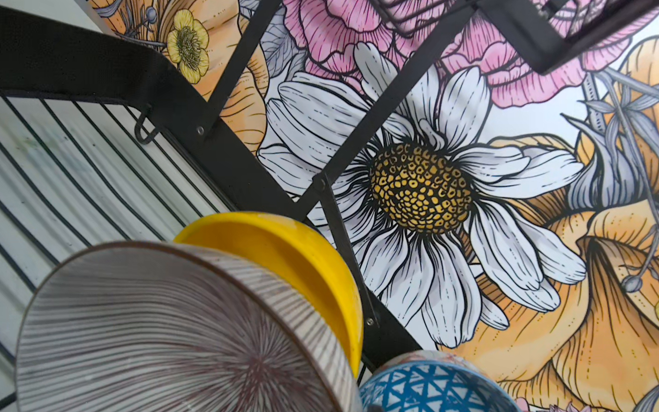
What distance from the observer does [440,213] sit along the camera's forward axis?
0.301 m

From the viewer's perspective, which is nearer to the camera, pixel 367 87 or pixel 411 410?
pixel 411 410

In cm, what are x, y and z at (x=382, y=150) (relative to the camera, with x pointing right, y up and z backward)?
(5.4, 4.9, -31.2)

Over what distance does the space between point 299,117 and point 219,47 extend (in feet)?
0.365

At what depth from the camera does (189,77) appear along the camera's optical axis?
1.265 feet

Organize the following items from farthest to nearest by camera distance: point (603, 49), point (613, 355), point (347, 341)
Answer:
point (613, 355), point (603, 49), point (347, 341)

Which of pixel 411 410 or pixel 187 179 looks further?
pixel 187 179

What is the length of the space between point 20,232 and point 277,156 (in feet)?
0.717

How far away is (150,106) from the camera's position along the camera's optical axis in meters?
0.276

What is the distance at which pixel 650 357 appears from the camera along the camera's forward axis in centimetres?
24.9

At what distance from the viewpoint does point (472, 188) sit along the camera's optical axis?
0.937 ft

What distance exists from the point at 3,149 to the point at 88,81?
0.067 m

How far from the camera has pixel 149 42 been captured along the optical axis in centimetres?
39.7

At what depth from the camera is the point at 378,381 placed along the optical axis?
7.43 inches

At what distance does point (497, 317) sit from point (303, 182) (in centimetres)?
24.6

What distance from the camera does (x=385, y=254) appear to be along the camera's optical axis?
33.2 centimetres

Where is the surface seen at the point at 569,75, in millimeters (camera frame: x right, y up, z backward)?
(192, 96, -244)

